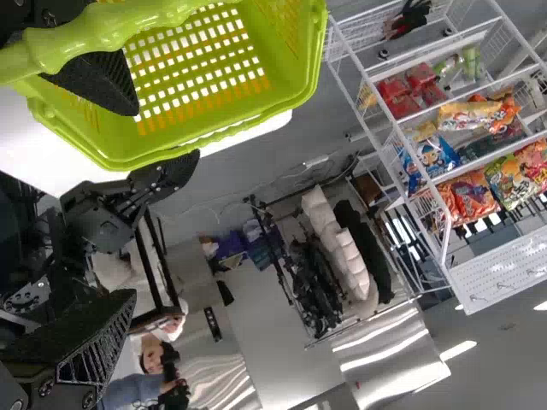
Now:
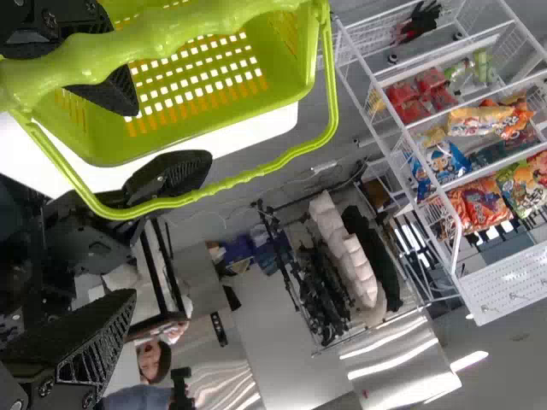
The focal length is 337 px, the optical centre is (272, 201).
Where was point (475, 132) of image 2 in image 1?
[464, 127]
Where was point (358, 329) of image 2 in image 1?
[350, 321]
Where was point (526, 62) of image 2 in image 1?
[513, 58]
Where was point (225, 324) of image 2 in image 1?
[219, 319]
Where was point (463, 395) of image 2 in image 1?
[452, 384]
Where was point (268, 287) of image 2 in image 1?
[261, 281]
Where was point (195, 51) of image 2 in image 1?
[199, 52]
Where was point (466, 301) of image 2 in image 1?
[455, 291]
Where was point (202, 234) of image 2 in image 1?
[196, 229]
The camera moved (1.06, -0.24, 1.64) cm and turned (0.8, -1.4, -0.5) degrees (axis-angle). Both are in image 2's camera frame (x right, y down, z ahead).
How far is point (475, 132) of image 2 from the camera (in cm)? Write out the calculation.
Same point in image 1: (464, 127)
Lens distortion: small
With the camera's turn undone = (464, 127) rotated by (-0.8, 1.4, 0.5) degrees = (475, 133)
Parallax in y = 133 - 132 = 1 px, too small to triangulate
Estimated depth: about 144.6 cm
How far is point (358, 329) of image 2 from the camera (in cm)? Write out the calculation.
Same point in image 1: (350, 321)
Lens distortion: small
With the camera's turn undone = (350, 321) rotated by (-0.8, 1.4, 0.5) degrees = (358, 328)
Parallax in y = 328 - 329 = -1 px, too small to triangulate
Estimated depth: about 343.8 cm
